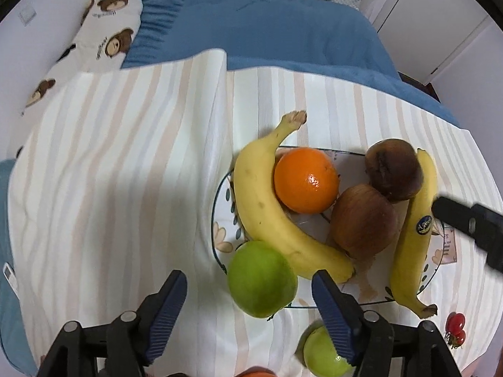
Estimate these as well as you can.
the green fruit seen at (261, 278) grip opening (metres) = 0.048
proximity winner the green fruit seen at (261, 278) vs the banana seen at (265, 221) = green fruit
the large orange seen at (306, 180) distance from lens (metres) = 0.167
